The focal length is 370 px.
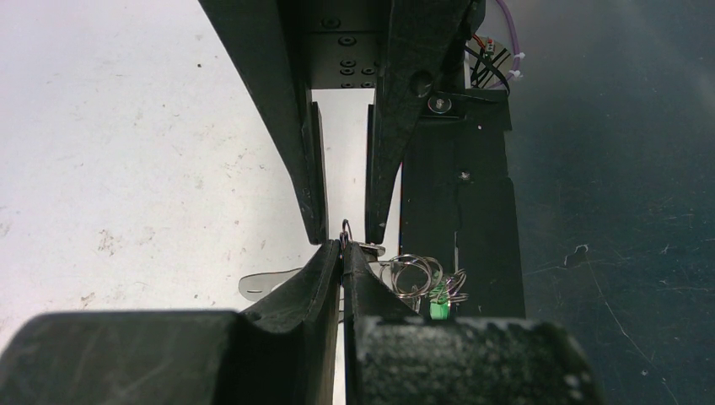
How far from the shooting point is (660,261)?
390 mm

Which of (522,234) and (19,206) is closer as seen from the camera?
(522,234)

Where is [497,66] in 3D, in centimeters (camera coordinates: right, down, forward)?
(19.7, -19.6, 50.4)

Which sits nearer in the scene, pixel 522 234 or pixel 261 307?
pixel 261 307

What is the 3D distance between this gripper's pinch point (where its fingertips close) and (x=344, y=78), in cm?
8.0

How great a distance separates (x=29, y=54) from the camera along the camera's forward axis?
0.572 meters

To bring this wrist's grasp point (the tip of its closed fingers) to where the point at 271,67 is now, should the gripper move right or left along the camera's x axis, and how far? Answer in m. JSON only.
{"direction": "left", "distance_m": 0.022}

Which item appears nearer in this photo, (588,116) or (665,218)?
(665,218)

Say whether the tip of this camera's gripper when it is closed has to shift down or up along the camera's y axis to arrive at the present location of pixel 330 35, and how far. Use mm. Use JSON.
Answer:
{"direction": "up", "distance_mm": 81}

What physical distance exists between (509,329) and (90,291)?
1.660ft

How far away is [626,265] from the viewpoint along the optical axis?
391 mm

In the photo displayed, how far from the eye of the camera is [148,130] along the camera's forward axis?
49.9cm

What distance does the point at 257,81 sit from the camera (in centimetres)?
12.0

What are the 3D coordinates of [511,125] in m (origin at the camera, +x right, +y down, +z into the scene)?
(0.200, -0.105, 0.465)

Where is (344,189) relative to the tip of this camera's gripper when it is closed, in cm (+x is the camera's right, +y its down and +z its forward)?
(-0.8, -3.8, 29.6)

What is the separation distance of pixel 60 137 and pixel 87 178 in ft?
0.295

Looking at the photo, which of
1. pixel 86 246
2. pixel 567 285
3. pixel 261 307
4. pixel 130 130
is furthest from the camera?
pixel 130 130

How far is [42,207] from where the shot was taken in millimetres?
463

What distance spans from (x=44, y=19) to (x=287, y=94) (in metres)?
0.741

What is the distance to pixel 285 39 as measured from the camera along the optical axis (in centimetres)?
11.1

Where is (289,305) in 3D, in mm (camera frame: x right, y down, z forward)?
(-15, 22, 81)

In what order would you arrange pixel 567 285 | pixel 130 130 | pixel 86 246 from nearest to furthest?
pixel 567 285
pixel 86 246
pixel 130 130

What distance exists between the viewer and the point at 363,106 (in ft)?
1.613

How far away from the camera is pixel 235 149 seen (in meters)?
0.478

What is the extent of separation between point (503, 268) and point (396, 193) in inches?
5.76

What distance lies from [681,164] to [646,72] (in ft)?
0.461

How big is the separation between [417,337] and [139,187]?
51.9 centimetres
